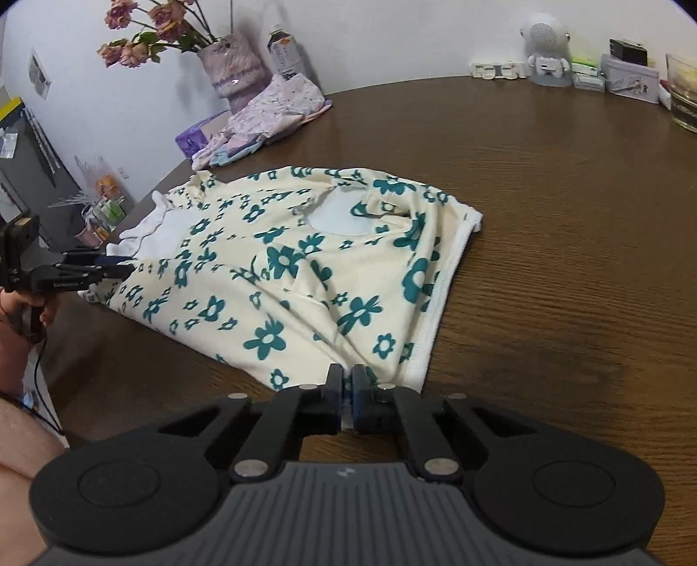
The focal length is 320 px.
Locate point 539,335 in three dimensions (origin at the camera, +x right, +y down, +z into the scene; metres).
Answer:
(0.107, 0.024, 0.158)

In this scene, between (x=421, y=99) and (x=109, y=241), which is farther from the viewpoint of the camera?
(x=109, y=241)

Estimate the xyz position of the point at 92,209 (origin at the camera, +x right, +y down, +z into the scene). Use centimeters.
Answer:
(-161.7, -52.8, 154.4)

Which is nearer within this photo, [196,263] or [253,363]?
[253,363]

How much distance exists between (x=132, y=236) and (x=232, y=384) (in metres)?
0.430

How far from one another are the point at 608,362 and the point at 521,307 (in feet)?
0.211

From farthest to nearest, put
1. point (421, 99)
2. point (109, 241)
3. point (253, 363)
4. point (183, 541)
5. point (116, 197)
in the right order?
point (116, 197) → point (109, 241) → point (421, 99) → point (253, 363) → point (183, 541)

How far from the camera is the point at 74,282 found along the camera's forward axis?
29.0 cm

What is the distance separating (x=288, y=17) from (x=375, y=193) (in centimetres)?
64.2

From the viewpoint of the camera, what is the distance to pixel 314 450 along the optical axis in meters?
0.158

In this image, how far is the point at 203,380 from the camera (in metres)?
0.215

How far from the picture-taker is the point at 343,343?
178mm

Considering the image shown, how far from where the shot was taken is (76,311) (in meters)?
0.400

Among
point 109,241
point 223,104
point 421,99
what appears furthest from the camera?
point 223,104

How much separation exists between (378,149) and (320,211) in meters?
0.131

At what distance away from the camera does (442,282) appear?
0.195 m

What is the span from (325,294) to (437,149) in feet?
0.727

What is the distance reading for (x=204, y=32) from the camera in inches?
20.94

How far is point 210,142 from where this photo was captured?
586 mm

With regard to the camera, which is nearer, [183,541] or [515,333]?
[183,541]

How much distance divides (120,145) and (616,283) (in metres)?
1.875

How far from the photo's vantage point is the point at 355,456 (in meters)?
0.148

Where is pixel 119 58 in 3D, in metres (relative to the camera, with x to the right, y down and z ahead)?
(-0.600, -0.618, 0.521)
